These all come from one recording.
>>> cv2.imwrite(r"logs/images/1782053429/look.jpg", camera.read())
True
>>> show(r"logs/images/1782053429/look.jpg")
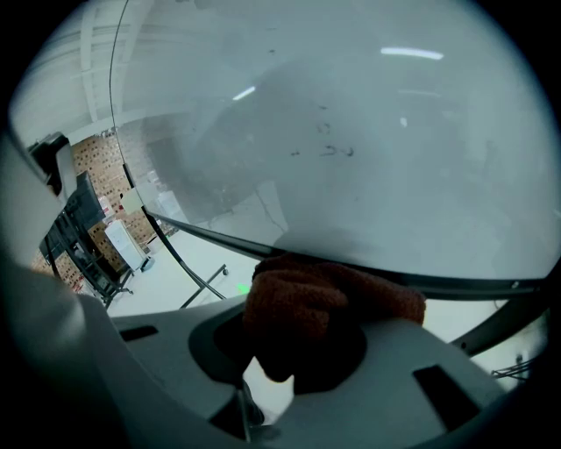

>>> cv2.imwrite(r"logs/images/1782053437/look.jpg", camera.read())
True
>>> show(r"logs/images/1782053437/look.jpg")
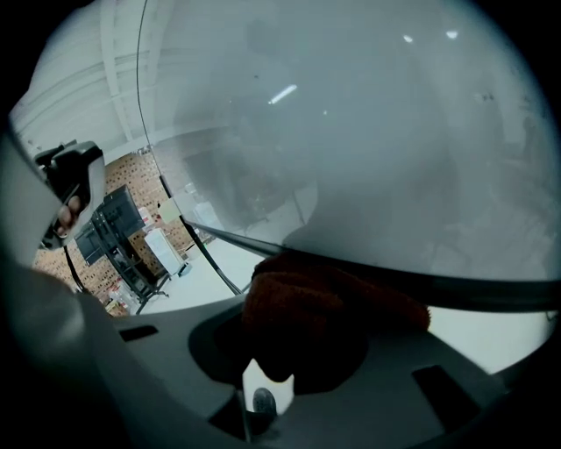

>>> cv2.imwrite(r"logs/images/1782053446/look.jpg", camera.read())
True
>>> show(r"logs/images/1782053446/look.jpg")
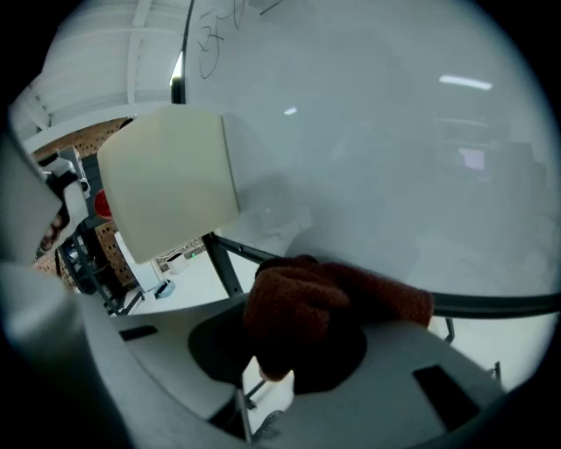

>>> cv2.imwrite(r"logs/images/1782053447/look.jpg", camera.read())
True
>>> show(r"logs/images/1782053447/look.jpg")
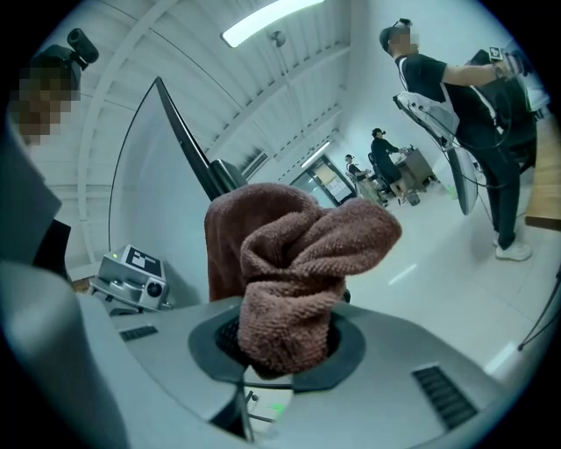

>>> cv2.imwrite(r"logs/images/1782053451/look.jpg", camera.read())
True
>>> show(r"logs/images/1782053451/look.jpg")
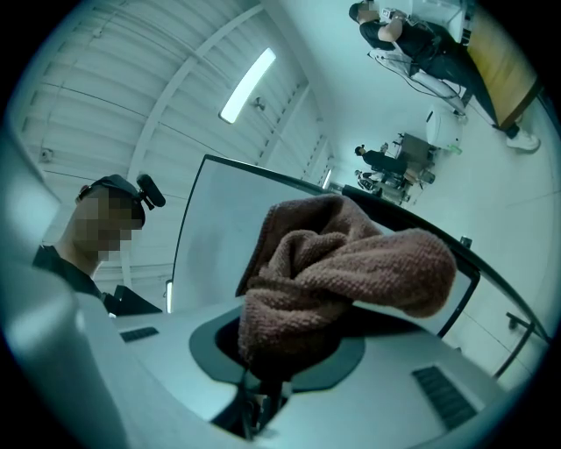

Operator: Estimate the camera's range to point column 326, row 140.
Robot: 11.4 feet.
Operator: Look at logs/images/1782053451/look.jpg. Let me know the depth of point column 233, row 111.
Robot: 3.6 feet.
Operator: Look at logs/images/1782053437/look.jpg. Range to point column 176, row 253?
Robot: 6.6 feet.
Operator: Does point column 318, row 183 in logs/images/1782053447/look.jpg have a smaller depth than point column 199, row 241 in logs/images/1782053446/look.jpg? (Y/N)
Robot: N.
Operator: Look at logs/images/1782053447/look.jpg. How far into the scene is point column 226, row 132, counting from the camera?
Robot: 5.7 feet.
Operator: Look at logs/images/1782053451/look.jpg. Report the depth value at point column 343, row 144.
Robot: 11.3 feet.
